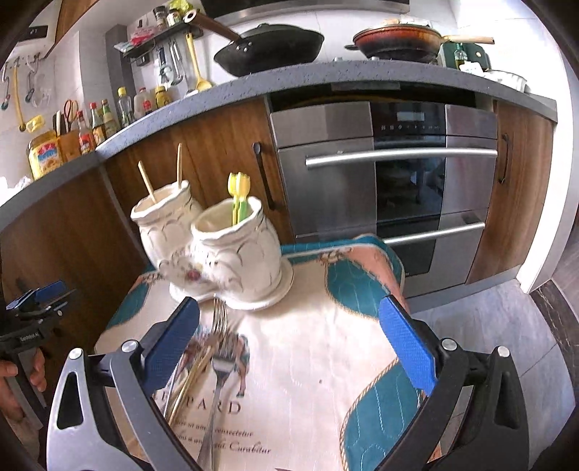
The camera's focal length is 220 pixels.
Operator: For this image, determine the depth of the point at (195,342). (Unit: inches) Roughly is fine. Just the number.
Robot: 9
Operator: For this image, determine the depth of the point at (307,349). (Unit: inches) Roughly is fine. Just the number.
Robot: 8
Operator: For this image, determine the depth of the point at (286,322). (Unit: inches) Roughly is fine. Just the number.
Robot: 9
Operator: For this image, determine the depth of the point at (266,153). (Unit: inches) Roughly is fine. Just the number.
Robot: 17
